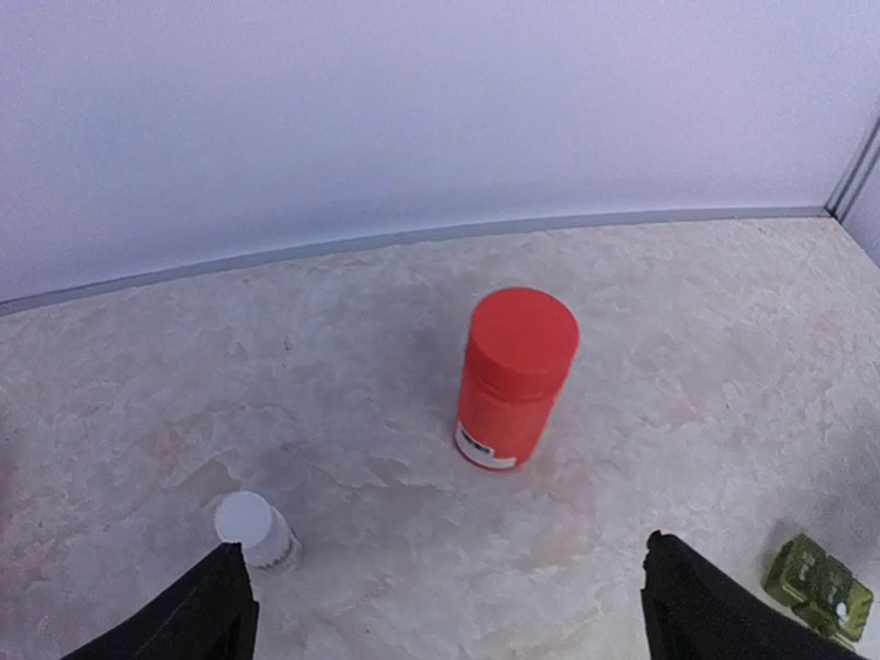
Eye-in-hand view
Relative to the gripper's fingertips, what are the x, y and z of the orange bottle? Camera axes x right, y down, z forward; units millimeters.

(29, -30, 116)

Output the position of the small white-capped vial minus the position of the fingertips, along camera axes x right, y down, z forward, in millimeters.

(-89, 40, 104)

